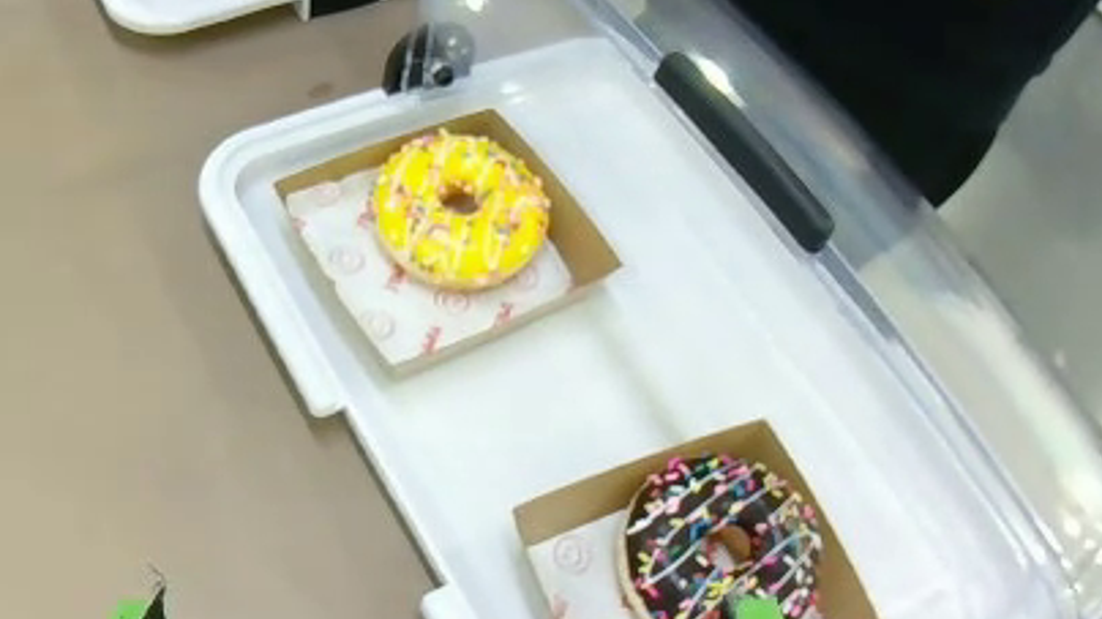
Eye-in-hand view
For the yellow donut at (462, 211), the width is 3.7 inches.
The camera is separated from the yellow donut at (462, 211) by 20.4 inches.
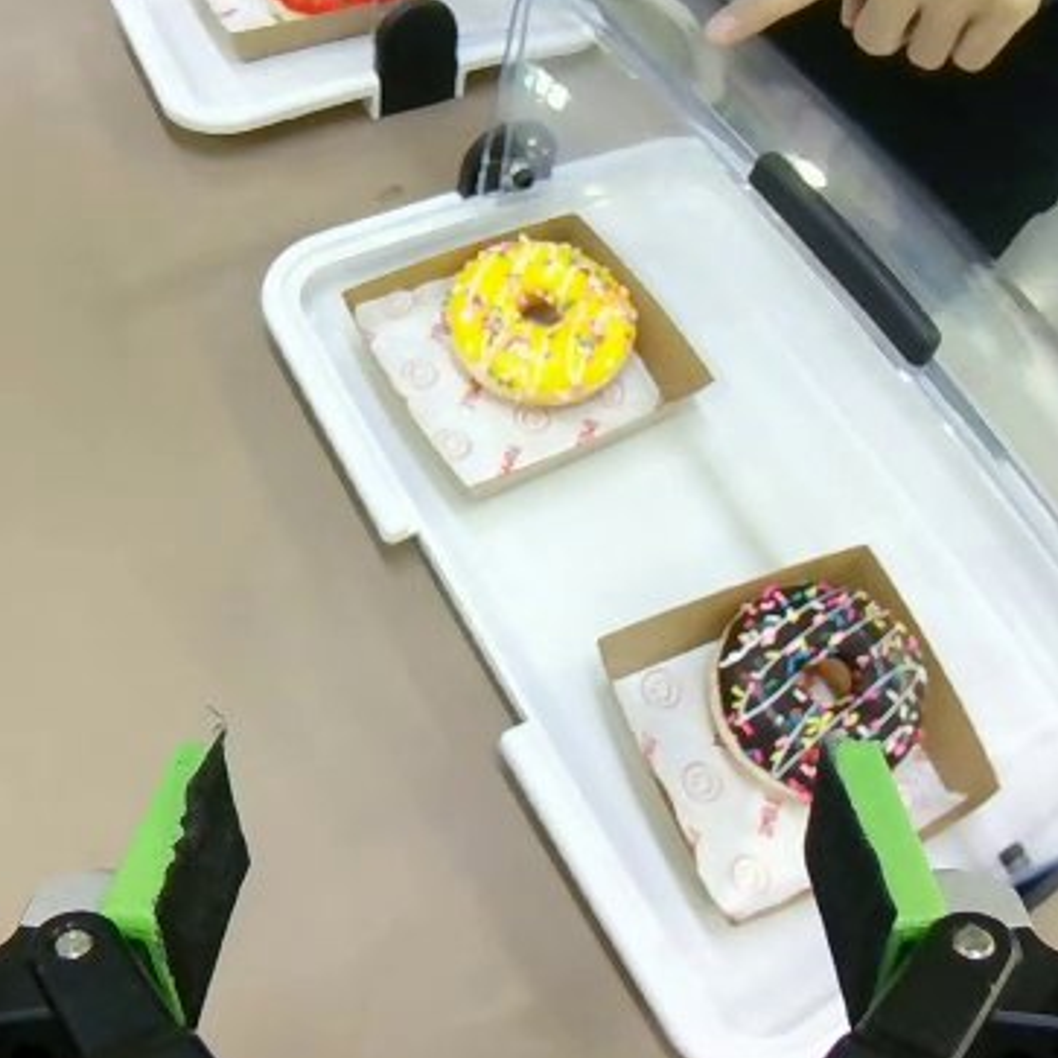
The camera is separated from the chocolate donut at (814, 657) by 16.7 inches.
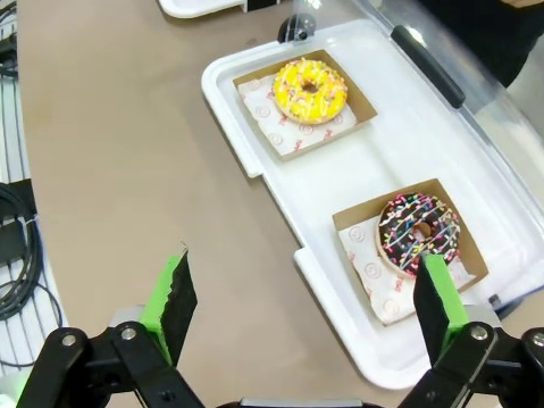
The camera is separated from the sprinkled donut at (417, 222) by 16.8 inches.
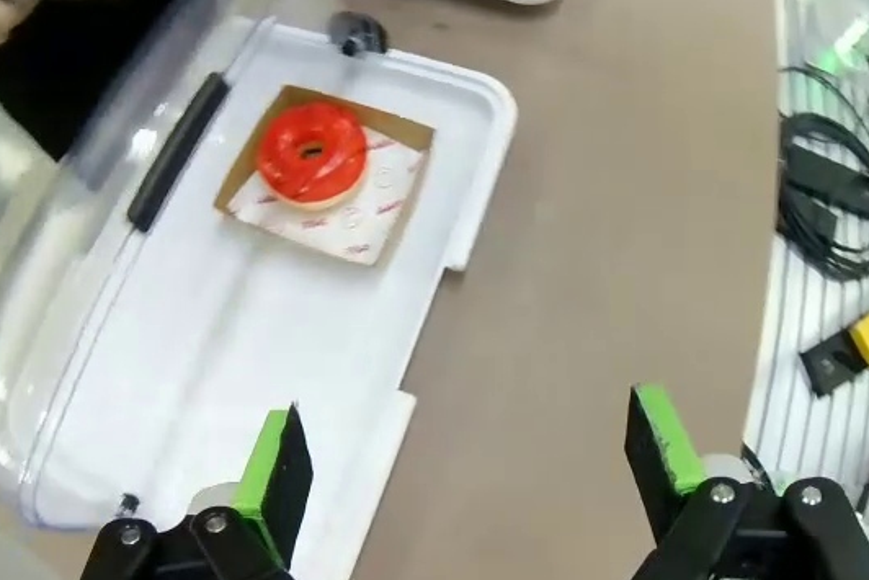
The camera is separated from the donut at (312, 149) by 18.8 inches.
